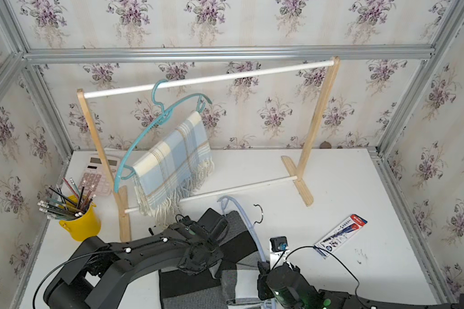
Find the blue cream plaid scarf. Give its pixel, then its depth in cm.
(177, 170), 91.5 cm
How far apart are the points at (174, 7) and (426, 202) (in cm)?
96.3
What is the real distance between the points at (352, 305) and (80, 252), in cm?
47.1
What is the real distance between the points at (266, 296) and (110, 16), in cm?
83.6
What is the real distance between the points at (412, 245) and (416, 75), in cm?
52.7
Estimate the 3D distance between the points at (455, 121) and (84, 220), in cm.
107.9
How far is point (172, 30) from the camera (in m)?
0.946
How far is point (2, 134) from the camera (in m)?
0.903
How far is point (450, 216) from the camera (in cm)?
95.4
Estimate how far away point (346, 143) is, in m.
1.270
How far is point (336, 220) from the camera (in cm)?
103.3
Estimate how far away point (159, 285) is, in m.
0.891
